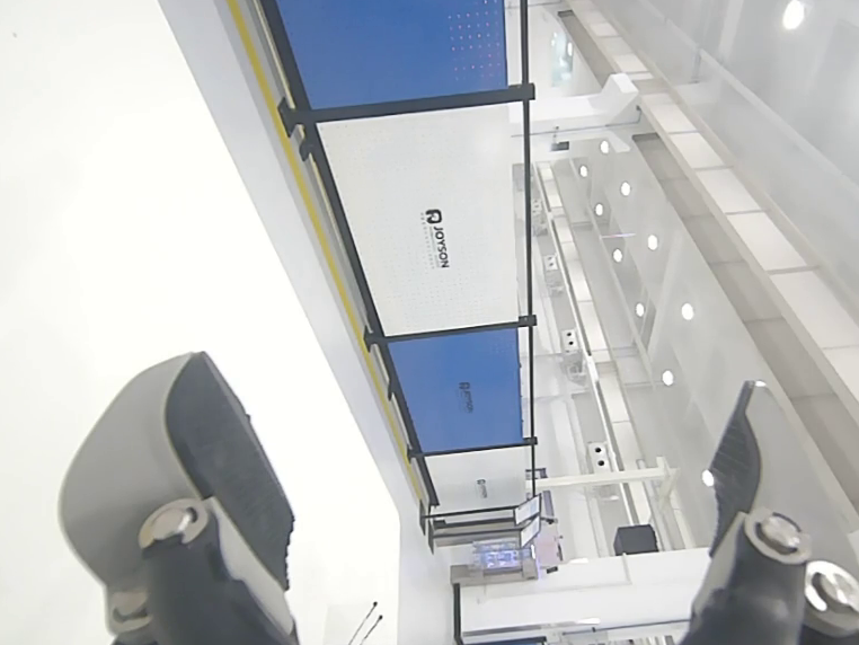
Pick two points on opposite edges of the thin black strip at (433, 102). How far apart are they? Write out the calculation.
True span ≈ 89.1 cm
Edge pixels: (294, 118), (534, 91)
Span in pixels = √((534 − 294)² + (118 − 91)²) = 242 px
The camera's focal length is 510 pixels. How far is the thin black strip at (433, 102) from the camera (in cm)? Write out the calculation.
Distance = focal length × true span / span in pixels = 510 × 89.1 / 242 = 187.8 cm
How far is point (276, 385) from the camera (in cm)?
47.7
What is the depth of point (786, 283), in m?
3.996
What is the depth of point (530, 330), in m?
2.765
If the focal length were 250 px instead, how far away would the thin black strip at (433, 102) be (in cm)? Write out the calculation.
Distance = focal length × true span / span in pixels = 250 × 89.1 / 242 = 92.0 cm
